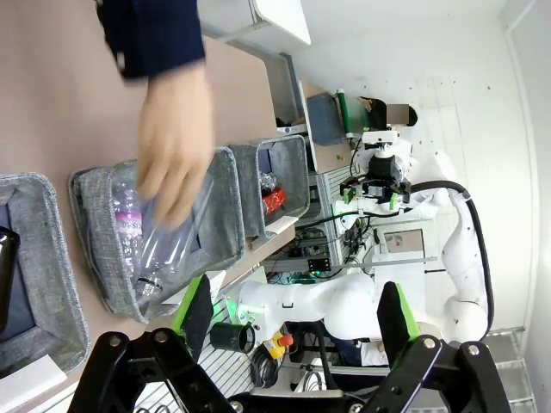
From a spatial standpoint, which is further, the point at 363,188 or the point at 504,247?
the point at 504,247

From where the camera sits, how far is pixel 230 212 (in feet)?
1.795

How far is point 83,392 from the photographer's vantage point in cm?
6.6

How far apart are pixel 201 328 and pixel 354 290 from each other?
2.069 feet

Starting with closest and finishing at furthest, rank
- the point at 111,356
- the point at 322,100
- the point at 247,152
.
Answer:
the point at 111,356 < the point at 247,152 < the point at 322,100

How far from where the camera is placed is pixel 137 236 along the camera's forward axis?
1.414 ft

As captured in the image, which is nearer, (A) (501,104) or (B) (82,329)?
(B) (82,329)

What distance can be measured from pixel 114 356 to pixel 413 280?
1.512 m

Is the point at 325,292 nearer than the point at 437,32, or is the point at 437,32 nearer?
the point at 325,292

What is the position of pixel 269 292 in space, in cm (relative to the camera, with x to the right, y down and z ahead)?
(-3.4, 18.4, 80.4)

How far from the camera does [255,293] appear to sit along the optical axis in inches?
31.72

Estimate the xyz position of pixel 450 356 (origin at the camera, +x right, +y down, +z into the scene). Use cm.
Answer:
(5.9, 4.7, 9.0)

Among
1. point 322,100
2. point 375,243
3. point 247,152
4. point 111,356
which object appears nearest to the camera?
point 111,356

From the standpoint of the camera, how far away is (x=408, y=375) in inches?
3.02

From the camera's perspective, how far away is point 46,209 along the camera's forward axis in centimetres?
25.4

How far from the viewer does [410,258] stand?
1388 millimetres

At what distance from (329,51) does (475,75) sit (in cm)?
108.8

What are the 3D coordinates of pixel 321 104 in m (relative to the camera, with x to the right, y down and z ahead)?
(0.179, -0.532, 1.327)

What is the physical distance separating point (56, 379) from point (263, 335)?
618mm

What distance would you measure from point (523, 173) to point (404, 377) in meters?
2.510

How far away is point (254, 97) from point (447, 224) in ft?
6.258

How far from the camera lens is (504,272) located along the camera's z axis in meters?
2.120

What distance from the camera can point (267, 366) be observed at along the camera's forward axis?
0.885m
